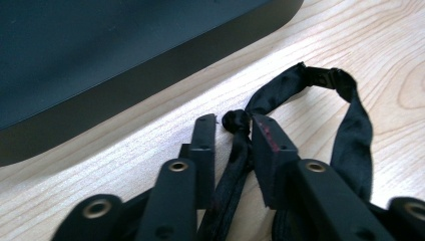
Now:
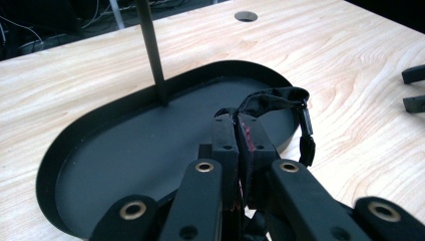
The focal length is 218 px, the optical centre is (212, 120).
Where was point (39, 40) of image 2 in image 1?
out of view
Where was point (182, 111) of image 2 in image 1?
out of view
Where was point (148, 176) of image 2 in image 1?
[48, 60]
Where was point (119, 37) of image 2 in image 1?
out of view
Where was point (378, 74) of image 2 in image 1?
out of view
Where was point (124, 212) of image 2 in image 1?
on the gripper
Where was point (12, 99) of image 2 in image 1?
out of view
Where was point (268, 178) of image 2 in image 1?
on the gripper
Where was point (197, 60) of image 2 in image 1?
out of view
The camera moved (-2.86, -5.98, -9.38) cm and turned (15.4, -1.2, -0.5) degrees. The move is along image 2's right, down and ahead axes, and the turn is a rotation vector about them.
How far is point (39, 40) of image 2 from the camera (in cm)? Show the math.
In image 1: out of view, so can't triangulate
Estimated depth ≈ 147.1 cm
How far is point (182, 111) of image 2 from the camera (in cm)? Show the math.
In image 1: out of view, so can't triangulate
Estimated depth ≈ 28.8 cm
